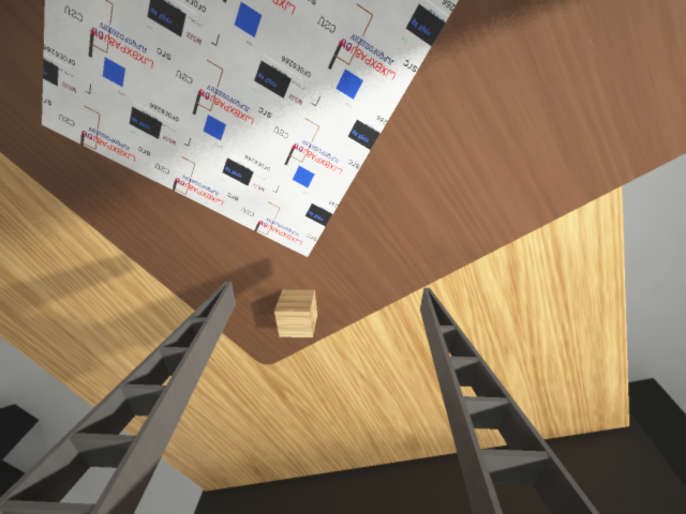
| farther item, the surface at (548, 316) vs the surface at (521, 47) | The surface at (548, 316). |
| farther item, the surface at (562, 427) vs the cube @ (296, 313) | The surface at (562, 427). |
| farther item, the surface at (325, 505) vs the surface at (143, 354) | The surface at (325, 505). |
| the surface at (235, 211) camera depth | 25.1 centimeters. |
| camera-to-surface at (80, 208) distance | 26.0 centimeters. |
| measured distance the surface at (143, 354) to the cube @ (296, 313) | 21.1 centimeters. |
